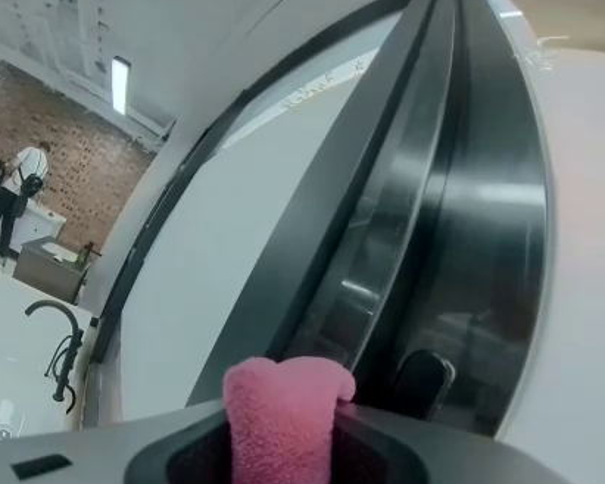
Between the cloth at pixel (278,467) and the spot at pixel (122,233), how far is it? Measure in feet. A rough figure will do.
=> 9
